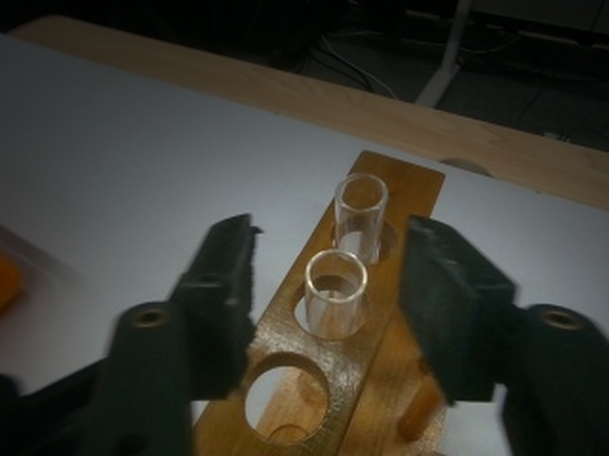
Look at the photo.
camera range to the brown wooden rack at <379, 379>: 181 mm
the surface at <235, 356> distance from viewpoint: 77 mm
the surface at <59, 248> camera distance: 245 mm
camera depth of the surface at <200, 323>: 73 mm
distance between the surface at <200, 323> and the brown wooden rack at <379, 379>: 128 mm
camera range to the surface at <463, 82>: 1569 mm
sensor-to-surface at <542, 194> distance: 280 mm
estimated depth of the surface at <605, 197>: 306 mm
